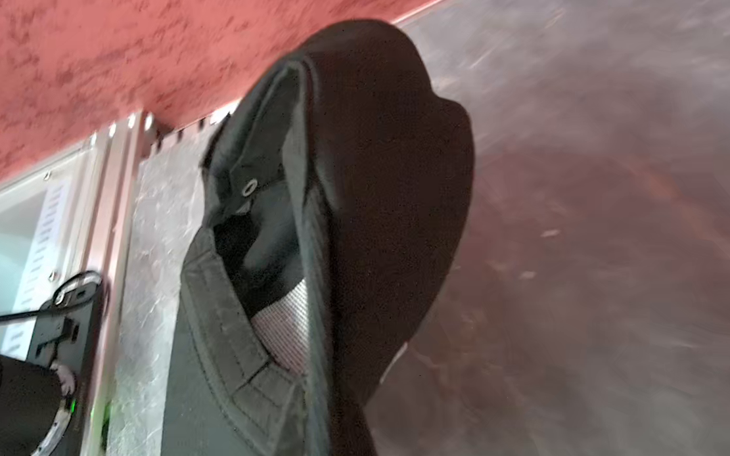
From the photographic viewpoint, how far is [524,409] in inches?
10.06

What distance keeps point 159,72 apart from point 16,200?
0.840 ft

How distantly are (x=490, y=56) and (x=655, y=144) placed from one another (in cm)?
13.6

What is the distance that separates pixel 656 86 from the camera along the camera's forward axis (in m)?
0.303

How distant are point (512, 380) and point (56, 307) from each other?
388 mm

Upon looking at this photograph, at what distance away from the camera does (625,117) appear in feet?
0.988

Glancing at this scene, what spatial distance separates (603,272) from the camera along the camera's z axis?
0.269 meters

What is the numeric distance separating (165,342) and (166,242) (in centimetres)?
9.0

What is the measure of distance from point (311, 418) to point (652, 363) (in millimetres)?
227

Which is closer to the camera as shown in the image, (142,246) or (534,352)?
(534,352)

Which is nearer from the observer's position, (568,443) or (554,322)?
(568,443)

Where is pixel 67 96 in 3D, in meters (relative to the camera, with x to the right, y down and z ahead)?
(-0.357, -0.146, 0.485)

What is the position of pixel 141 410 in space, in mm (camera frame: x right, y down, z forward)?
(-169, 126, 339)

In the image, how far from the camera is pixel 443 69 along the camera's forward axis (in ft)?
1.226

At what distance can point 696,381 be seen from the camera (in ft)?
0.777

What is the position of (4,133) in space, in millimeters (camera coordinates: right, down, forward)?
(-453, -109, 508)

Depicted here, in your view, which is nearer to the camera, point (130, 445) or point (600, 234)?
point (600, 234)

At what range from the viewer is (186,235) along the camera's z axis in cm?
39.9

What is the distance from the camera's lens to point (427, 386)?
0.905 ft

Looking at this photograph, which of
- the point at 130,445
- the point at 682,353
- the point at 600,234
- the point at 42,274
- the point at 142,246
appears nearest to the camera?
the point at 682,353

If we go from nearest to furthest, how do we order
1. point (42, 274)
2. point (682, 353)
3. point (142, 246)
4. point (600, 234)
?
point (682, 353) → point (600, 234) → point (142, 246) → point (42, 274)

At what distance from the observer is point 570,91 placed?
12.75 inches

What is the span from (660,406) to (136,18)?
1.669 feet
